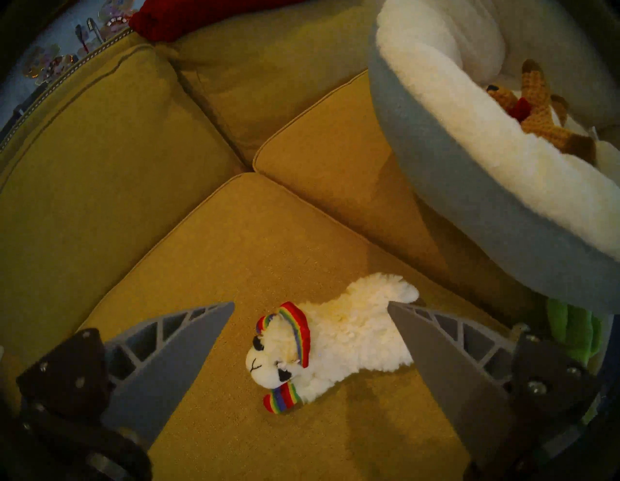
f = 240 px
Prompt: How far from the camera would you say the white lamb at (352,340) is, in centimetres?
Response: approximately 18.3 cm

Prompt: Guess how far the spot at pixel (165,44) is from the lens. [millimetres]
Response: approximately 351 mm

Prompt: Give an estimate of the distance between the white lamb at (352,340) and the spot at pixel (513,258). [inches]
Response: approximately 5.2 in

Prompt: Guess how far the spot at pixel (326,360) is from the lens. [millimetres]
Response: approximately 183 mm

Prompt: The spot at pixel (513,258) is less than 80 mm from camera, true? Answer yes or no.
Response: no

